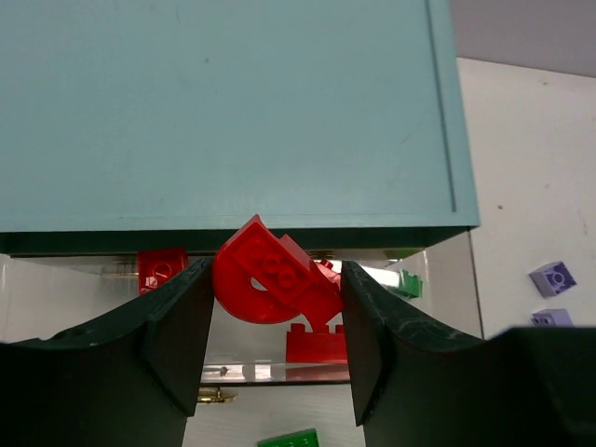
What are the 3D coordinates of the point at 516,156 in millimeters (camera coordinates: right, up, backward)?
(301, 94, -484)

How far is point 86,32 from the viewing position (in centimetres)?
23.5

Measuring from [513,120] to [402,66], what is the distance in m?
0.35

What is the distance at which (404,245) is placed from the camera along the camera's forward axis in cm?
28.2

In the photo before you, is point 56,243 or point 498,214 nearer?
point 56,243

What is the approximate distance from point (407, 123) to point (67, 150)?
20.7 centimetres

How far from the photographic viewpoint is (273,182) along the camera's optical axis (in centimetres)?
21.6

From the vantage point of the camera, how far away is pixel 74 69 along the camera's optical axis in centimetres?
22.9

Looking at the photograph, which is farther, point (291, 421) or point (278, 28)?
point (291, 421)

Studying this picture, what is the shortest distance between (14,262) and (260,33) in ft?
1.29

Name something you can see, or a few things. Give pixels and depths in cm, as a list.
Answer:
- red lego (265,277): 13.5 cm
- open drawer (74,307): 41.7 cm

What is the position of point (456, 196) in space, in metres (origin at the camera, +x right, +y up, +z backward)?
(0.098, 0.018, -0.215)

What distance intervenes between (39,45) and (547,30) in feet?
1.78

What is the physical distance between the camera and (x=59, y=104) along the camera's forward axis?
0.731 feet

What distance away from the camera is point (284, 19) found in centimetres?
24.3

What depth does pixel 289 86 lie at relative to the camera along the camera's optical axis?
23.2cm

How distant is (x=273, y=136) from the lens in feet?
0.73
